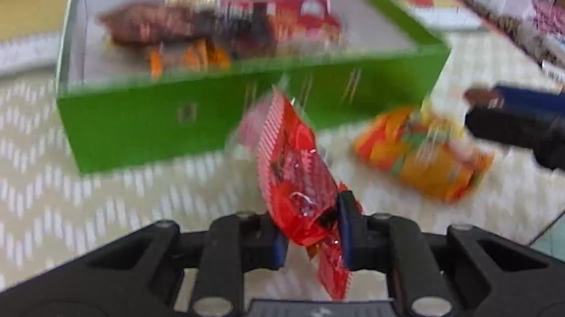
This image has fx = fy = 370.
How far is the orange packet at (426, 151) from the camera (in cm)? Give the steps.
Actual size ~ 8.8 cm
Edges: (373, 120), (478, 182)
Size in the image = sqrt((478 - 373)**2 + (182 - 120)**2) = 122 px
Distance = focal length * actual size / size in the image = 370 * 8.8 / 122 = 26.7 cm
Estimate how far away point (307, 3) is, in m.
0.409
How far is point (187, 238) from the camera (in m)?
0.090
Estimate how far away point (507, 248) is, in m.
0.078
